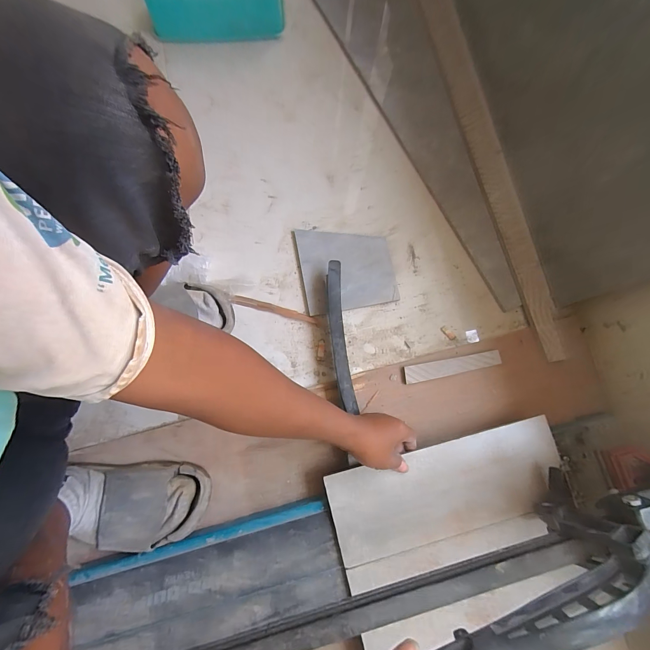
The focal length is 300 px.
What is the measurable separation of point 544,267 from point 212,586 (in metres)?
0.71

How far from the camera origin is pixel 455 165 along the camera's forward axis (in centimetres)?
55.5

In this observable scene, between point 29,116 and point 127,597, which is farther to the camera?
point 127,597

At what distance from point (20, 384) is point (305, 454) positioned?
37.6cm

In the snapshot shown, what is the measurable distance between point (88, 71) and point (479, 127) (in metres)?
0.64

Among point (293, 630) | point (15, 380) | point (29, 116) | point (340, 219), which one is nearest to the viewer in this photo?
point (29, 116)

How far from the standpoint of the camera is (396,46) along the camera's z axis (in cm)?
58.0

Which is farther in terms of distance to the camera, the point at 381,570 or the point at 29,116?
the point at 381,570

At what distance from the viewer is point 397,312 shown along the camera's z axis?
0.53 meters

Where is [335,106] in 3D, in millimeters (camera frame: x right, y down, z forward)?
(21, -430, 597)

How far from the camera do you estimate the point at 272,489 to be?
46.6cm

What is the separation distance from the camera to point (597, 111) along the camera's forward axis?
1.406ft

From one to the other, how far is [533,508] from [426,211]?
1.620 ft

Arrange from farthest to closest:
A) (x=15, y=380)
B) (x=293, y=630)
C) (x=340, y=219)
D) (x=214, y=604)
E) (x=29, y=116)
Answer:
(x=340, y=219) > (x=214, y=604) > (x=293, y=630) > (x=15, y=380) > (x=29, y=116)

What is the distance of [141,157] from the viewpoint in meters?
0.16

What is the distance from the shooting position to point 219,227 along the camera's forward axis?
21.35 inches

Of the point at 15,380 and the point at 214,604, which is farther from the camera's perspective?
the point at 214,604

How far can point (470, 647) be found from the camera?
25.6cm

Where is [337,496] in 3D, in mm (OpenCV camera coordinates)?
(18, 242, 428)

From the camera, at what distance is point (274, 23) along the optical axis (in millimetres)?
576

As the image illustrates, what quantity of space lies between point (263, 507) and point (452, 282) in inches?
18.87

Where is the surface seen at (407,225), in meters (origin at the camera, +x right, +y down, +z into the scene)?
(0.149, -0.180, 0.547)

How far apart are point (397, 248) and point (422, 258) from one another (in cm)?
4.8
